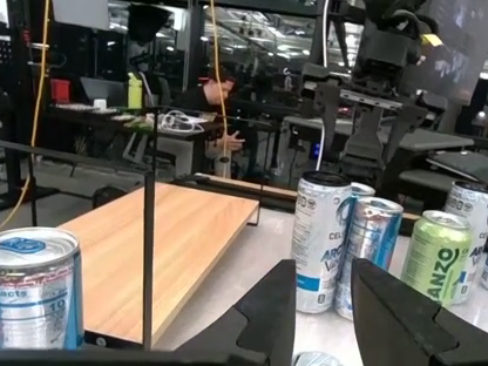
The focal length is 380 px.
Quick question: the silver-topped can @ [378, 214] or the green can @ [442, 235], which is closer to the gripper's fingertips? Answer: silver-topped can
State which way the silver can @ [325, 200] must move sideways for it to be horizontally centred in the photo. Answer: left
